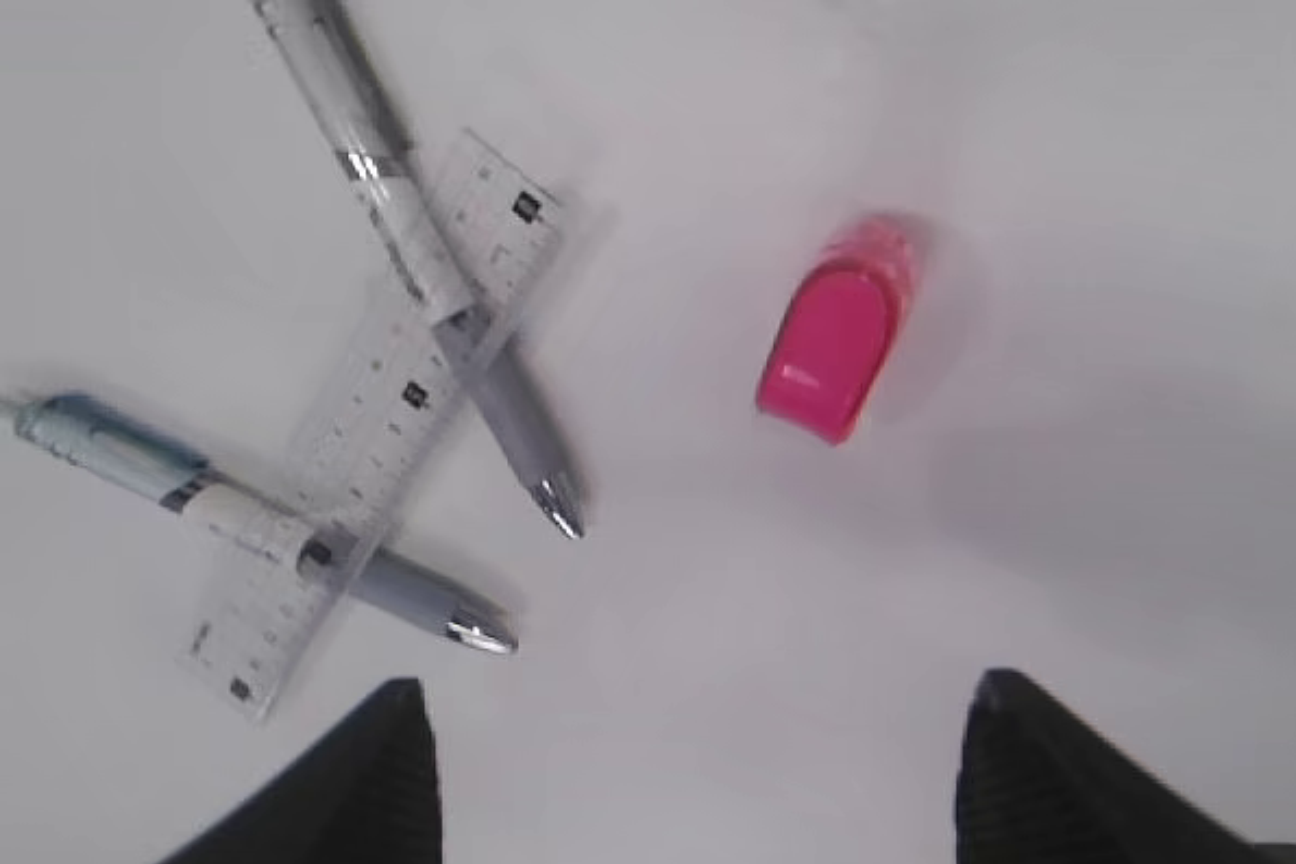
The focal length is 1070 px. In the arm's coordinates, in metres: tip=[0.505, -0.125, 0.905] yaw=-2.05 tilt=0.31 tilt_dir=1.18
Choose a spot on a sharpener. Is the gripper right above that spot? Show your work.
Sharpener: pixel (833, 355)
Where the gripper would land: (821, 433)
Error right in the picture ≈ 0.002 m
Error up in the picture ≈ 0.016 m
Picture right, in the arm's axes = (cos(yaw), sin(yaw)) = (cos(-2.05), sin(-2.05)) = (-0.461, -0.887)
Picture up, in the arm's axes = (-sin(yaw), cos(yaw)) = (0.887, -0.461)
Move = error right · picture right + error up · picture up = 0.002 · (-0.461, -0.887) + 0.016 · (0.887, -0.461) = (0.013, -0.009) m
Goal = tip + move = (0.505, -0.125) + (0.013, -0.009) = (0.518, -0.134) m
Distance to move = √(0.013² + (-0.009)²) = 0.016 m
Lined up (within 0.02 m)? 0.016 < 0.02, so yes
